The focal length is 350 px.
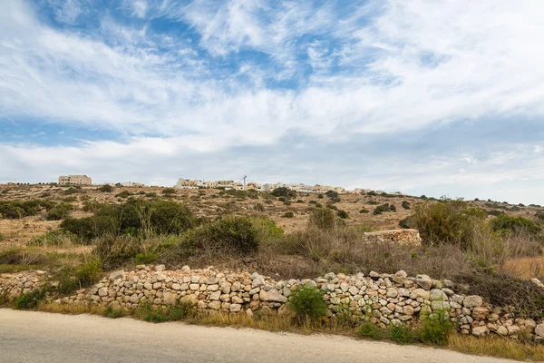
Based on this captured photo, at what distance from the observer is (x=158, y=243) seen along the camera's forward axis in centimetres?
1177

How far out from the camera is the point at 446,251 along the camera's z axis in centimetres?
1119

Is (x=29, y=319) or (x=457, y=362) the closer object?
(x=457, y=362)

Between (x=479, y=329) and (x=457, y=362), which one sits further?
(x=479, y=329)

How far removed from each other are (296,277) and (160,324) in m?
3.45

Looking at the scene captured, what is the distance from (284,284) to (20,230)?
20.7 meters

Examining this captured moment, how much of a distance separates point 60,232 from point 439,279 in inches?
706

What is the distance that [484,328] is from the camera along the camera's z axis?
6.72m

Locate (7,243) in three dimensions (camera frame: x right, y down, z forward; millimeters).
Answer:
(-12629, 2968, 16594)

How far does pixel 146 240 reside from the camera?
39.9ft

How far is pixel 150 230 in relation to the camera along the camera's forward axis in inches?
551

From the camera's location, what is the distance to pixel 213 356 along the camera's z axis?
5832 millimetres

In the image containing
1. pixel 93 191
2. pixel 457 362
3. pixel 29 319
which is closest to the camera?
pixel 457 362

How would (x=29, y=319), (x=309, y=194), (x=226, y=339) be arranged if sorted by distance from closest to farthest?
(x=226, y=339) → (x=29, y=319) → (x=309, y=194)

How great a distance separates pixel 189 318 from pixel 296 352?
9.64ft

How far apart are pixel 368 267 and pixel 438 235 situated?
28.3 ft

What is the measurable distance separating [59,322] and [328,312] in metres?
6.06

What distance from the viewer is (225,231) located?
36.4 ft

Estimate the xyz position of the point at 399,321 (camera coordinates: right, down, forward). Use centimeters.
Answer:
(262, 288, 715)

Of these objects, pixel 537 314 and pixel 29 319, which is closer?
pixel 537 314

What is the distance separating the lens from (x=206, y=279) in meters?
8.69

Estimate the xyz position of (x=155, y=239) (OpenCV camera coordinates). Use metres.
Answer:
(-4.19, 2.07, 12.48)

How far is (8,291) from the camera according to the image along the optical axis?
9789 mm
